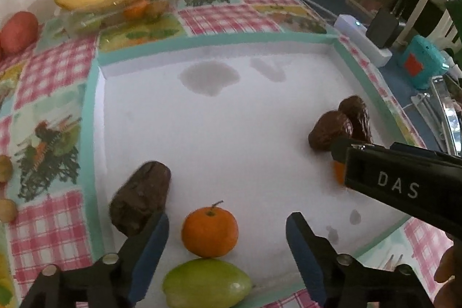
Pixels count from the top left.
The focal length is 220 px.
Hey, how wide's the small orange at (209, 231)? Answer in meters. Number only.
0.037
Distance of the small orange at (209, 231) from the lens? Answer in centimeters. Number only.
12.9
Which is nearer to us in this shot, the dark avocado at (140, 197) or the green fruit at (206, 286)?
green fruit
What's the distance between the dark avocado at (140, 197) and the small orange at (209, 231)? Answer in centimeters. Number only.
4.9
